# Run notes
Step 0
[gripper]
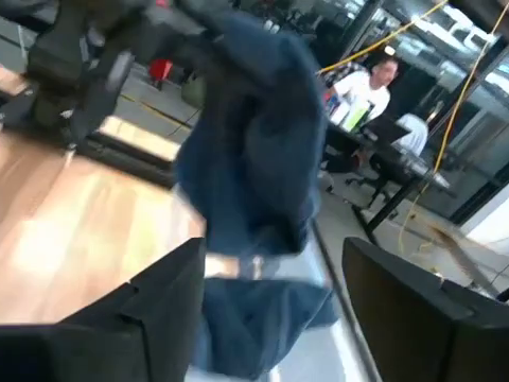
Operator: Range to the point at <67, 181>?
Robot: The point at <67, 181> sits about 51.3 centimeters away.
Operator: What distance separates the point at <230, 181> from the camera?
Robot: The camera is 29.1 centimeters from the point at <230, 181>.
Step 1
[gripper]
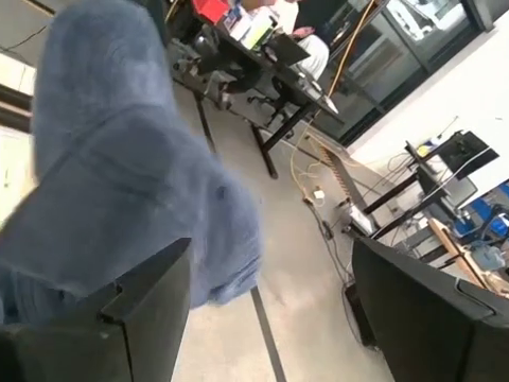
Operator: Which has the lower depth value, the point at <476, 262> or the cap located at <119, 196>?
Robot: The cap located at <119, 196> is closer to the camera.
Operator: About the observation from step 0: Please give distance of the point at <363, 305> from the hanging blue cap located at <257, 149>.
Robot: About 18.3 centimeters, straight-line.
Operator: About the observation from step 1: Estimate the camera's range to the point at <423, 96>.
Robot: About 479.0 centimeters from the camera.
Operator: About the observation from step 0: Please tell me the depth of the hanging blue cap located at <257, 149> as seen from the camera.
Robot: Looks like 26.2 centimeters.
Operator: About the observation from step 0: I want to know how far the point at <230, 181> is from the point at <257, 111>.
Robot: Roughly 6.1 centimeters in a straight line.
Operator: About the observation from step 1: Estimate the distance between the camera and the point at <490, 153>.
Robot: It's about 282.9 centimeters away.
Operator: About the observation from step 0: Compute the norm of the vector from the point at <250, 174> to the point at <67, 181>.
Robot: About 36.5 centimeters, straight-line.
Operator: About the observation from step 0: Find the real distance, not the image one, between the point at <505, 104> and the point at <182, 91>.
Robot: About 379.0 centimeters.
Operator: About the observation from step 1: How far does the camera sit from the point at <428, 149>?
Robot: Estimated at 321.1 centimeters.
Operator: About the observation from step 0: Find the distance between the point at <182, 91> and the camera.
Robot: 352.0 centimeters, roughly.
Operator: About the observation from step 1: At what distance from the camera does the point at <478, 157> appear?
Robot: Estimated at 283.3 centimeters.
